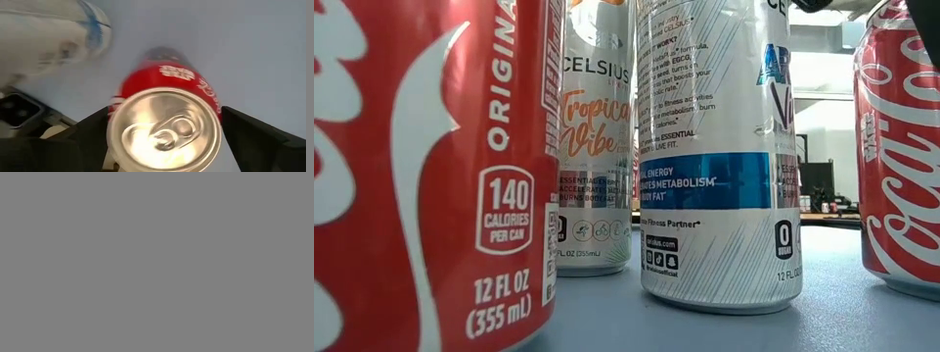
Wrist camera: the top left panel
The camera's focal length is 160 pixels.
- How much lateral travel brings the tool tip in line with the upright red cola can @ (165,129)? Answer in inches.
= left: 0.2
- Distance of the upright red cola can @ (165,129) from the lens? Answer in inches. Just the number.
= 2.9
